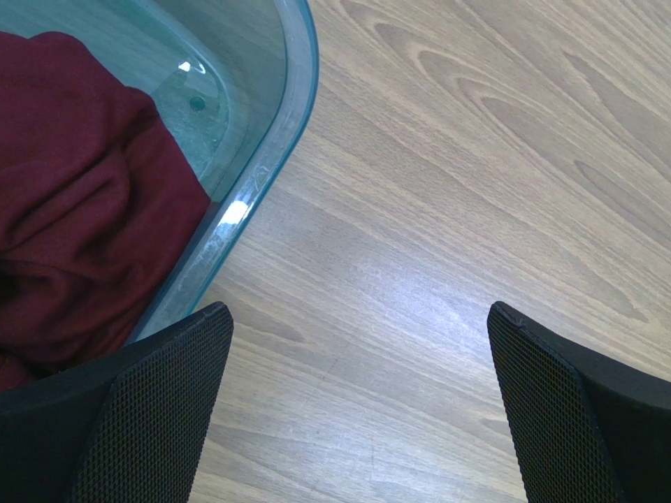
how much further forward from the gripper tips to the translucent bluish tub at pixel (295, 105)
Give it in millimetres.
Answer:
Approximately 108 millimetres.
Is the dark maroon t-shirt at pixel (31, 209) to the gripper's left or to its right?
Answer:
Left.
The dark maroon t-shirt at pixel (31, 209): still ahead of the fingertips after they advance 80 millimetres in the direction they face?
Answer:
No.
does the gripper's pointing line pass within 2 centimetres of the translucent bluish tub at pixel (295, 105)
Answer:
No.
